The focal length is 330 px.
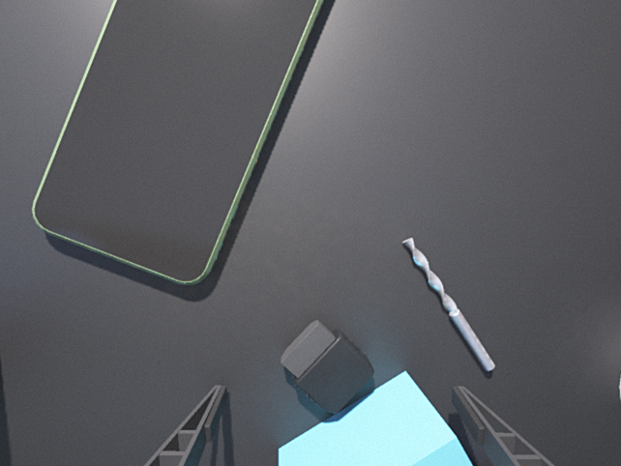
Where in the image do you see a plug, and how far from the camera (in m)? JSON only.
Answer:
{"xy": [327, 366], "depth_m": 0.144}

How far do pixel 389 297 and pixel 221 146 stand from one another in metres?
0.102

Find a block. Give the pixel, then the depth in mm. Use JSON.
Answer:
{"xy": [379, 446], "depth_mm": 128}

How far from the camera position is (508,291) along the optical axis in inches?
6.37

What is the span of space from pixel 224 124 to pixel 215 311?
0.082 metres

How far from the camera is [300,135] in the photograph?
5.71 inches

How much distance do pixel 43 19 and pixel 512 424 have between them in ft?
0.930

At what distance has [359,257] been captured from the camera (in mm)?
153

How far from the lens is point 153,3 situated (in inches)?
4.99

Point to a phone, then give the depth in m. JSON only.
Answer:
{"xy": [177, 111], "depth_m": 0.131}

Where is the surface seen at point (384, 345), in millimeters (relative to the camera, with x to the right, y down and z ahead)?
(35, 54, 158)

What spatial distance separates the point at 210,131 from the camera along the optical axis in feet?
0.437

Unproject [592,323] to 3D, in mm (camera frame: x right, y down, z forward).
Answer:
(142, 46, 168)

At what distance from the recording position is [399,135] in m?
0.150

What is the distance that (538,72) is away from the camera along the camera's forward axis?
0.154 meters

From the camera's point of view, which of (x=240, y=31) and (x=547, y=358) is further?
(x=547, y=358)

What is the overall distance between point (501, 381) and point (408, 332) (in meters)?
0.055

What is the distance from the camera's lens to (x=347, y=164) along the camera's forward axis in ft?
0.487
